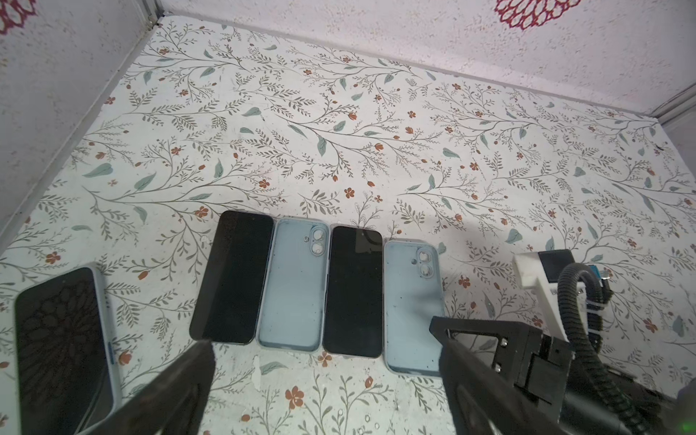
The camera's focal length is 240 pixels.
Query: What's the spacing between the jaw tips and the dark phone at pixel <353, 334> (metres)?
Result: 0.206 m
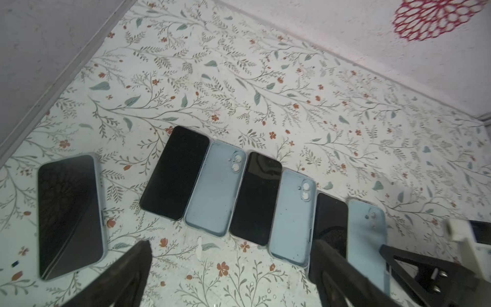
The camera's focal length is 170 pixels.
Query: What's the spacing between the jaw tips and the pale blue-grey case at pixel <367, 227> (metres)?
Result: 0.382 m
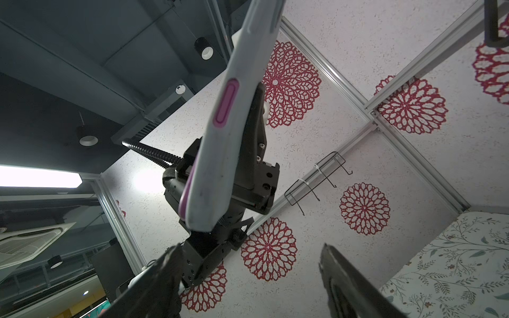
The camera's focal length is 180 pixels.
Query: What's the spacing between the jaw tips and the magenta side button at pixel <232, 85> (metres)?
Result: 0.081 m
